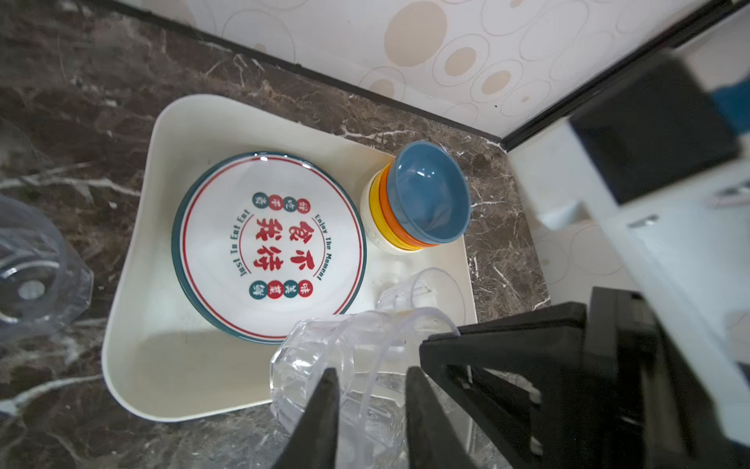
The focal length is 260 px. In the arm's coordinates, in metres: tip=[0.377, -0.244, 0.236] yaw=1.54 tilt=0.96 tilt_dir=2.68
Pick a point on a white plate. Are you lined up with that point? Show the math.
White plate: pixel (269, 248)
Where the gripper would land, going straight down: (257, 361)
Error right in the image ≈ -0.006 m (measured parallel to the ground, though from here the point appears right of the landing spot)
Error up in the image ≈ 0.108 m
Image right, in the arm's axes = (cos(yaw), sin(yaw)) = (cos(1.54), sin(1.54)) = (0.031, 1.000)
Image up, in the arm's axes = (-sin(yaw), cos(yaw)) = (-1.000, 0.031)
Move = error right · image right + error up · image up = -0.006 · (0.031, 1.000) + 0.108 · (-1.000, 0.031) = (-0.108, -0.003) m
New position = tip + move = (0.377, -0.244) + (-0.108, -0.003) = (0.269, -0.247) m
Length of the move = √((-0.108)² + (-0.003)²) = 0.108 m
Lined up (within 0.02 m)? 0.108 ≥ 0.02, so no
